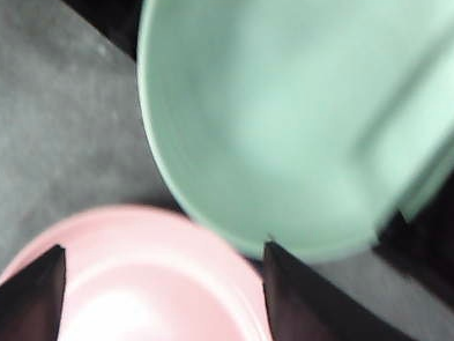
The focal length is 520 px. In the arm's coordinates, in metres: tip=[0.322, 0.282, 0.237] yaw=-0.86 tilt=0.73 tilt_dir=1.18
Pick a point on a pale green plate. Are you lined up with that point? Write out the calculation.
Pale green plate: at (330, 28)
Where the gripper would land, going straight down: (289, 274)
Error right in the image ≈ 0.037 m
Error up in the image ≈ 0.116 m
Image right, in the arm's axes = (cos(yaw), sin(yaw)) = (cos(-0.86), sin(-0.86)) = (0.652, -0.758)
Image up, in the arm's axes = (-sin(yaw), cos(yaw)) = (0.758, 0.652)
Move = error right · image right + error up · image up = 0.037 · (0.652, -0.758) + 0.116 · (0.758, 0.652) = (0.112, 0.048) m
Goal = tip + move = (0.322, 0.282) + (0.112, 0.048) = (0.434, 0.330) m
Distance to move = √(0.112² + 0.048²) = 0.122 m
Lined up (within 0.02 m)? 0.122 ≥ 0.02, so no
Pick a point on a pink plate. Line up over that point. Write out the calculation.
Pink plate: at (166, 334)
Where the gripper would land, going straight down: (289, 274)
Error right in the image ≈ -0.075 m
Error up in the image ≈ -0.035 m
Image right, in the arm's axes = (cos(yaw), sin(yaw)) = (cos(-0.86), sin(-0.86)) = (0.652, -0.758)
Image up, in the arm's axes = (-sin(yaw), cos(yaw)) = (0.758, 0.652)
Move = error right · image right + error up · image up = -0.075 · (0.652, -0.758) + (-0.035) · (0.758, 0.652) = (-0.075, 0.034) m
Goal = tip + move = (0.322, 0.282) + (-0.075, 0.034) = (0.247, 0.316) m
Distance to move = √((-0.075)² + 0.034²) = 0.082 m
Lined up to begin with (within 0.02 m)? 0.082 ≥ 0.02, so no
